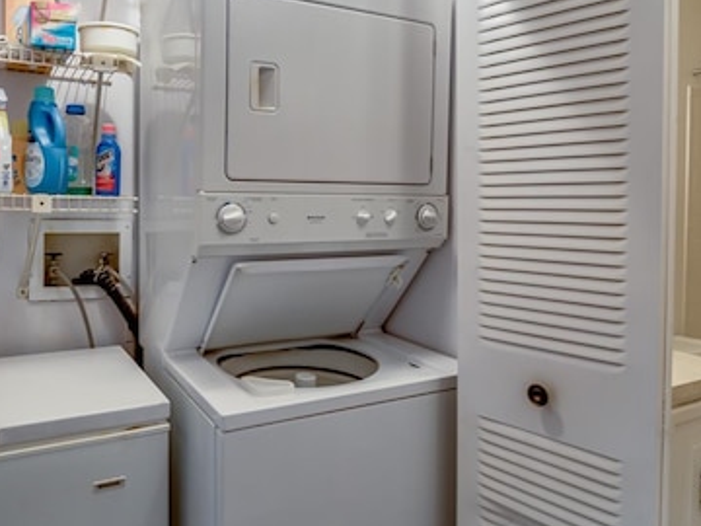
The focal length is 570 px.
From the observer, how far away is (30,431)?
54.5 inches

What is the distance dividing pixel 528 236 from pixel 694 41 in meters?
2.97

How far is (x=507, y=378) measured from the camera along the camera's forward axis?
1.66 m

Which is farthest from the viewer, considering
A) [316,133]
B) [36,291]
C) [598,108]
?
[36,291]

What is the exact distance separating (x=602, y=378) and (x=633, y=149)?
0.54 metres

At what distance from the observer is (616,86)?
1.36 m

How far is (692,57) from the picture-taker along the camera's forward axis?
3.70m

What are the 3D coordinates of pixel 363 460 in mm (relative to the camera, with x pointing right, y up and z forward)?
(26, -565, 1707)

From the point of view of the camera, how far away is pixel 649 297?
1352 mm

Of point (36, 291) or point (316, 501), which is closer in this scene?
point (316, 501)

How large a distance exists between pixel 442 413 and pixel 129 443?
95cm

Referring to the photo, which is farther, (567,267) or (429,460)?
(429,460)

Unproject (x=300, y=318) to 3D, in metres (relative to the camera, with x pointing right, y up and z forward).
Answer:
(-0.19, -0.19, 2.02)

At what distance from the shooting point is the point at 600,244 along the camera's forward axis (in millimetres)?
1424

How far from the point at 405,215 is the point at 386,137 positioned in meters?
0.26

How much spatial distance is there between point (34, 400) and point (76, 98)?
46.3 inches

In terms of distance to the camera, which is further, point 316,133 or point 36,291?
point 36,291

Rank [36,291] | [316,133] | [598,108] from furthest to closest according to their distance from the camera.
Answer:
1. [36,291]
2. [316,133]
3. [598,108]

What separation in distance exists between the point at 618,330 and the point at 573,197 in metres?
0.33

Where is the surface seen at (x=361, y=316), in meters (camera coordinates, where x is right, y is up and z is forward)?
(0.03, -0.20, 2.21)

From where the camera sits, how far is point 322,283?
189 centimetres

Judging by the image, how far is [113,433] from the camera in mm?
1509

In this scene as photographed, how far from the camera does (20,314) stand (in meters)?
2.05
